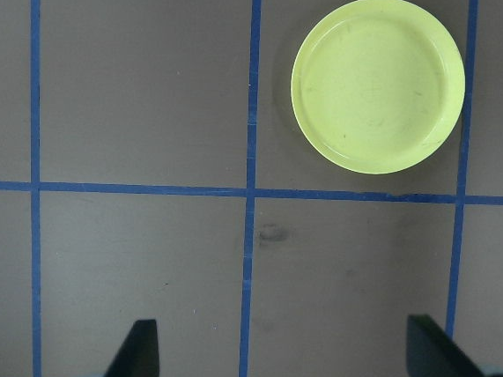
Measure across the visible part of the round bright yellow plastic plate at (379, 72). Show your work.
True size ≈ 18.3 cm
Edge pixels: (291, 85), (463, 85)
Apparent size = 463 − 291 = 172 px
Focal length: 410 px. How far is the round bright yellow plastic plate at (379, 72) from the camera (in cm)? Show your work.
Depth = focal length × true size / apparent size = 410 × 18.3 / 172 = 43.6 cm
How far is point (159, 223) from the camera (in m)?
0.46
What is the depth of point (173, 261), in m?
0.47
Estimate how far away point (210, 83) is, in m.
0.45
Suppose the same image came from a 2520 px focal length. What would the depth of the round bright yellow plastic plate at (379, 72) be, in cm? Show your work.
Depth = focal length × true size / apparent size = 2520 × 18.3 / 172 = 268.1 cm
